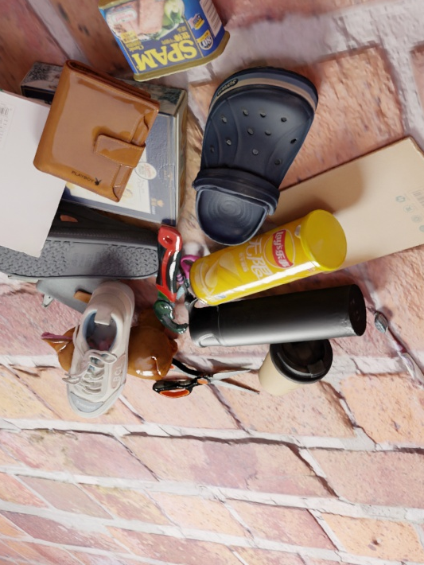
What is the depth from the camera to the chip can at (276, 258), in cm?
90.6
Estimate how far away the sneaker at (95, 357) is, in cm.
106.6
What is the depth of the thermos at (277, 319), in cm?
99.6
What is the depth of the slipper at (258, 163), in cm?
78.8
